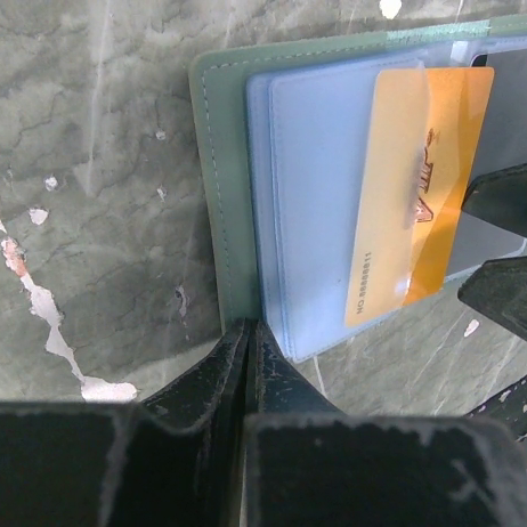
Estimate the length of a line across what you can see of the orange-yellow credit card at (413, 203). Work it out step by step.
Physical size ≈ 8.3 cm
Edge pixels: (396, 307), (436, 69)
Apparent size = √((436 − 396)² + (307 − 69)²) = 241 px
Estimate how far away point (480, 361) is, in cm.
24.8
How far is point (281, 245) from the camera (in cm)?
13.3
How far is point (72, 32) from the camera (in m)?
0.10
